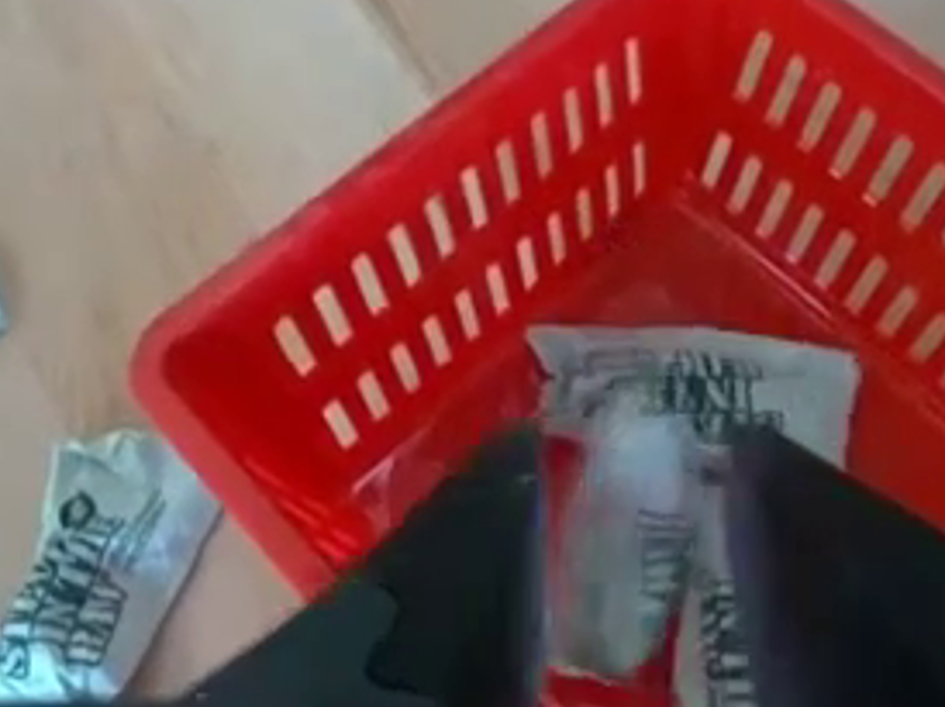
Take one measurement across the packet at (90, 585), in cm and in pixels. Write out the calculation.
Real size ≈ 2.2 cm
Edges: (36, 560), (165, 619)
Size in the image = √((165 - 36)² + (619 - 560)²) = 142 px
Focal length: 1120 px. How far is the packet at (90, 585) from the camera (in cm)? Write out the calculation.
Depth = focal length × real size / size in the image = 1120 × 2.2 / 142 = 17.4 cm
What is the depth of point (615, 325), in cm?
20.1
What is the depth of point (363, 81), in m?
0.229
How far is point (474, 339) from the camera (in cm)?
19.2
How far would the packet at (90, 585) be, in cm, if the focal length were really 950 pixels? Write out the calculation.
Depth = focal length × real size / size in the image = 950 × 2.2 / 142 = 14.7 cm
